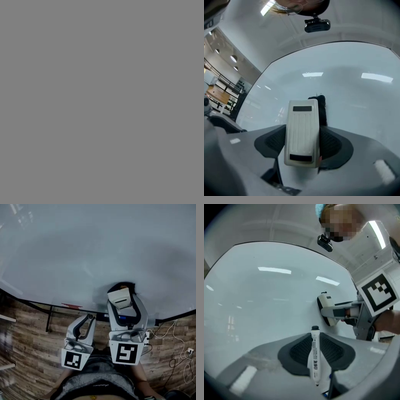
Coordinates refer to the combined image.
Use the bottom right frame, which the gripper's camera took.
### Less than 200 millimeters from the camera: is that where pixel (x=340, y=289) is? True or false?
false

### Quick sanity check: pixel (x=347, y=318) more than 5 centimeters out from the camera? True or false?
true

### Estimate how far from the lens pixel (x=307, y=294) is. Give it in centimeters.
~20.8 centimeters

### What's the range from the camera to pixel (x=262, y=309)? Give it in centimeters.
~15.3 centimeters

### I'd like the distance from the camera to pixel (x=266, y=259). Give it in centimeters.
~20.5 centimeters

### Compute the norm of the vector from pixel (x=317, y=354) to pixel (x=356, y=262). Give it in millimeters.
~2196 millimeters

